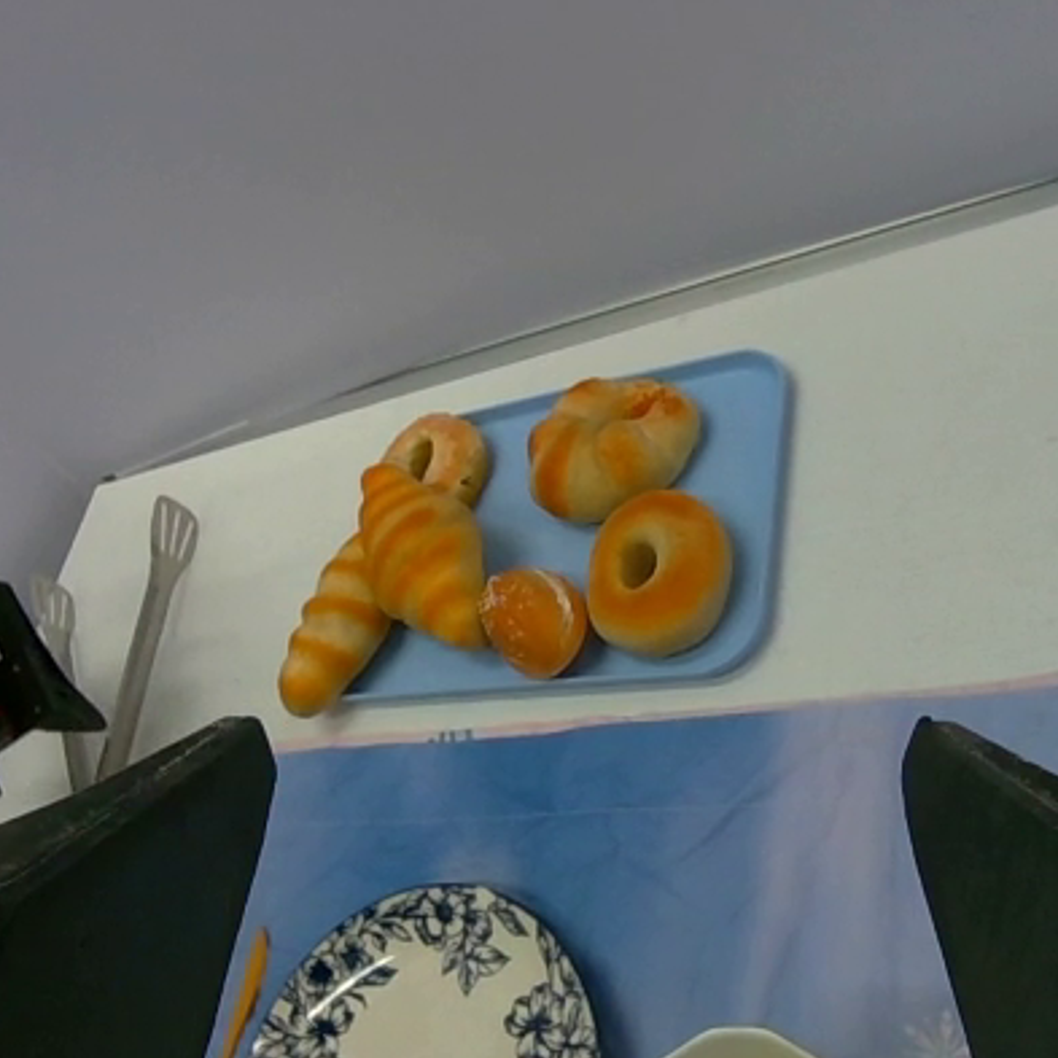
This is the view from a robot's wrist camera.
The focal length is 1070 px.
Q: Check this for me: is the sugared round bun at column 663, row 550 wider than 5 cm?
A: yes
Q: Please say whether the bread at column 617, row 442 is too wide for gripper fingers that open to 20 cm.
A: no
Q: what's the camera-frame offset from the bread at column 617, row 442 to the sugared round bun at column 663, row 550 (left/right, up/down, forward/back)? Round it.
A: 2 cm right, 6 cm down, 5 cm back
